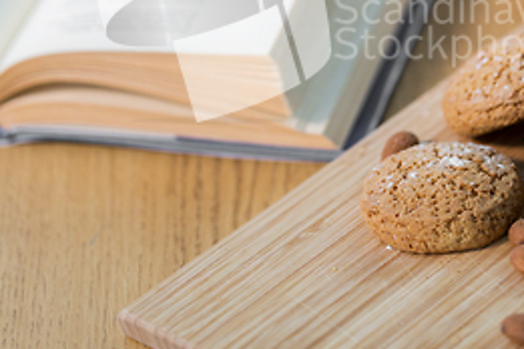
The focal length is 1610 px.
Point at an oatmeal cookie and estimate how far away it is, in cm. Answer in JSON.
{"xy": [442, 197], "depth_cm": 49.0}
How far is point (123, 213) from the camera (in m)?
0.542
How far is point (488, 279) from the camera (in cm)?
48.3
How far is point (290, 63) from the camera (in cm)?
54.1
